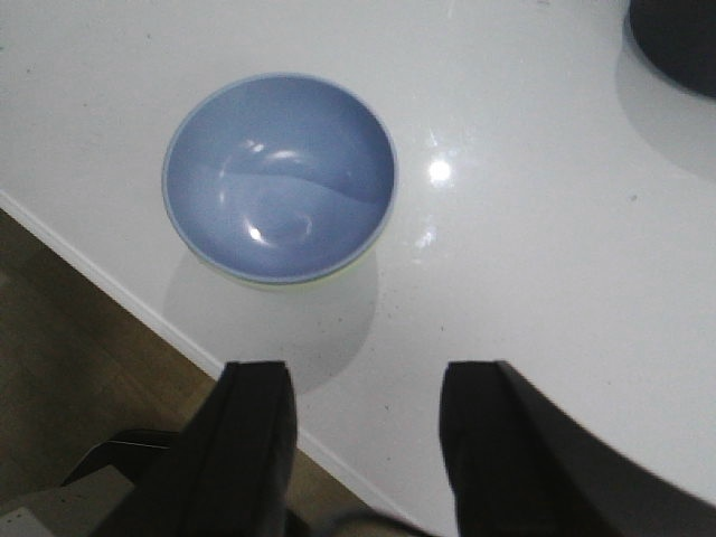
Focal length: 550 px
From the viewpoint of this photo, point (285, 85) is 34.1 centimetres away.
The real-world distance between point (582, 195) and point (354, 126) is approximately 17.2 centimetres.
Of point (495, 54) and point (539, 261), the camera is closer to point (539, 261).
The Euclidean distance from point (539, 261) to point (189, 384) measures 92.5 centimetres.
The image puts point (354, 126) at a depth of 34.7 centimetres.
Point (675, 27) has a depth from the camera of 39.8 centimetres.
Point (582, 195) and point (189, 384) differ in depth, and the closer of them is point (582, 195).
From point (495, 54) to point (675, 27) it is 12.6 centimetres.
